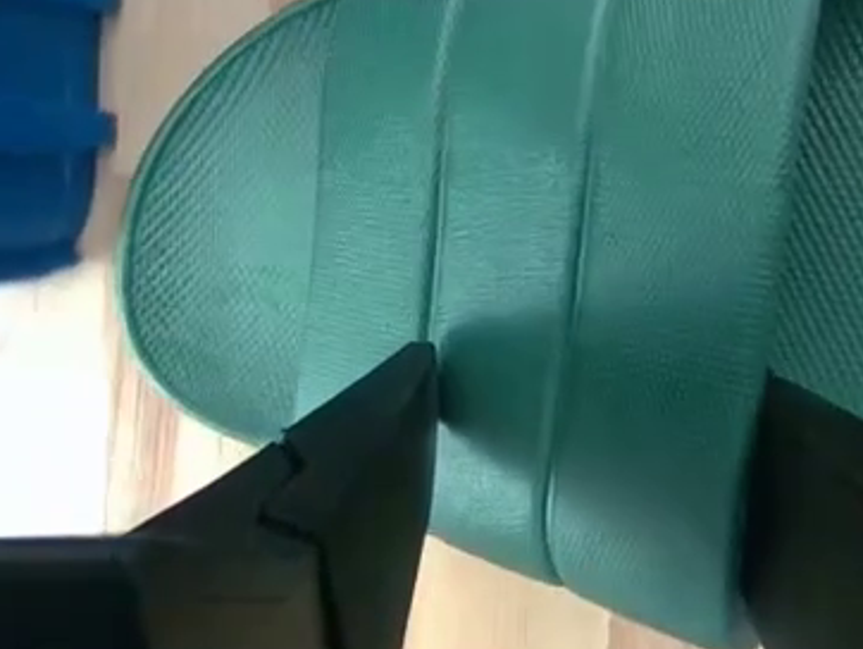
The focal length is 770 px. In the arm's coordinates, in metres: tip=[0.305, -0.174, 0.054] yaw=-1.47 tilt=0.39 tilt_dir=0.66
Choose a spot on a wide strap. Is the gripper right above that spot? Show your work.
Wide strap: at (587, 165)
Spot straight below the gripper: (566, 378)
Error right in the image ≈ 0.004 m
Error up in the image ≈ 0.029 m
Image right, in the arm's axes = (cos(yaw), sin(yaw)) = (cos(-1.47), sin(-1.47)) = (0.101, -0.995)
Image up, in the arm's axes = (-sin(yaw), cos(yaw)) = (0.995, 0.101)
Move = error right × image right + error up × image up = 0.004 × (0.101, -0.995) + 0.029 × (0.995, 0.101) = (0.029, -0.001) m
New position = tip + move = (0.305, -0.174) + (0.029, -0.001) = (0.334, -0.175) m
Length of the move = √(0.029² + (-0.001)²) = 0.029 m
Lined up (within 0.02 m)? 0.029 ≥ 0.02, so no
